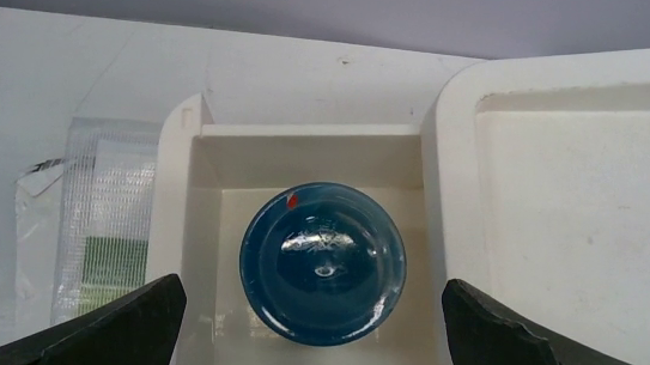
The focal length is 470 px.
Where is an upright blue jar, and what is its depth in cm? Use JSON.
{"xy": [322, 260], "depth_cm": 17.9}
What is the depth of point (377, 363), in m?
0.239
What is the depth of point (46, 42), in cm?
43.2
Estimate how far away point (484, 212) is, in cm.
17.4
